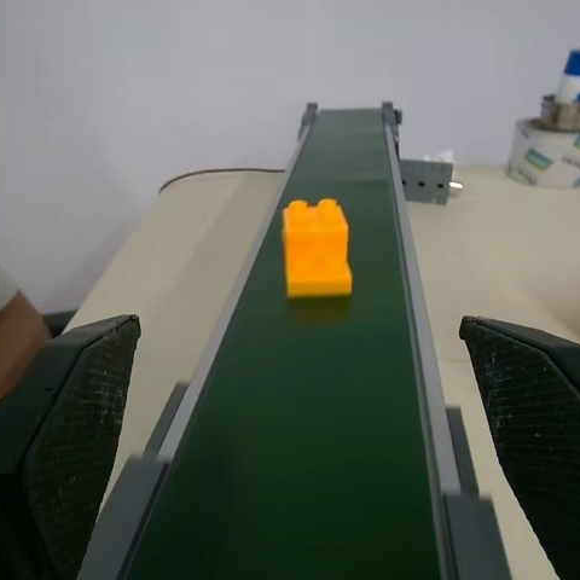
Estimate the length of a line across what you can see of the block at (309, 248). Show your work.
Physical size ~ 2.9 cm
Edges: (283, 250), (349, 246)
Size in pixels = sqrt((349 - 283)**2 + (250 - 246)**2) = 66 px
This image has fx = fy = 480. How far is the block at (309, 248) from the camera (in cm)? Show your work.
Distance from the camera = focal length * physical size / size in pixels = 480 * 2.9 / 66 = 21.1 cm
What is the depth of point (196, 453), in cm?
14.7
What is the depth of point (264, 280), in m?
0.227
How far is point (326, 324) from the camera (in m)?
0.196
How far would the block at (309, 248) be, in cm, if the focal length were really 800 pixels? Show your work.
Distance from the camera = focal length * physical size / size in pixels = 800 * 2.9 / 66 = 35.2 cm
